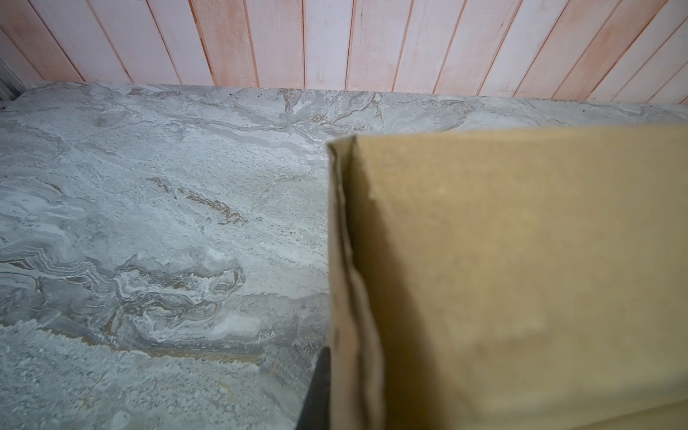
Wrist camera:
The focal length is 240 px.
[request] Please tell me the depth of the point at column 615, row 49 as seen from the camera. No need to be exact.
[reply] 37 cm.
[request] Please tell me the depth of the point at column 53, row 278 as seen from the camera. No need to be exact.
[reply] 20 cm.
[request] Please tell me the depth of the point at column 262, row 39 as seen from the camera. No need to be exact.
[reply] 33 cm.
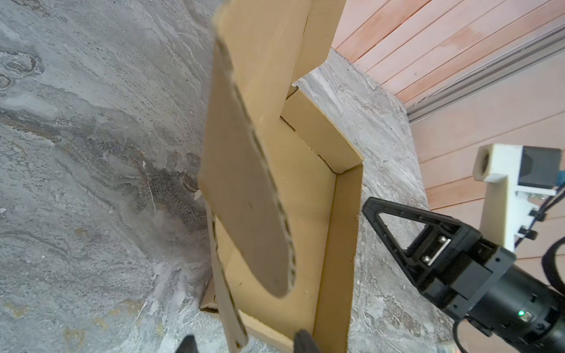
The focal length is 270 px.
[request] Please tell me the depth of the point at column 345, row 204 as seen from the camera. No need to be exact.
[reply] 43 cm.
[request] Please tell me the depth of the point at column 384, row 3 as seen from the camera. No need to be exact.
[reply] 57 cm.
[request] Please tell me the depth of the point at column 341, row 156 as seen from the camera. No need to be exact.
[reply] 46 cm.
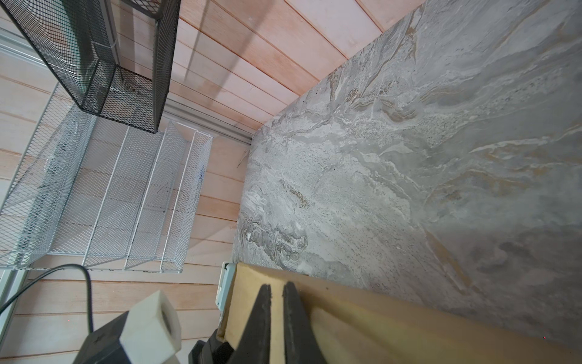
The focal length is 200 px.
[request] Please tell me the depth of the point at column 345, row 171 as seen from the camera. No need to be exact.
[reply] 29 cm.
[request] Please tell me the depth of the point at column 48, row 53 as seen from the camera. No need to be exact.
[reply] 25 cm.
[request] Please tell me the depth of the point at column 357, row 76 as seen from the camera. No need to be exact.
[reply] 32 cm.
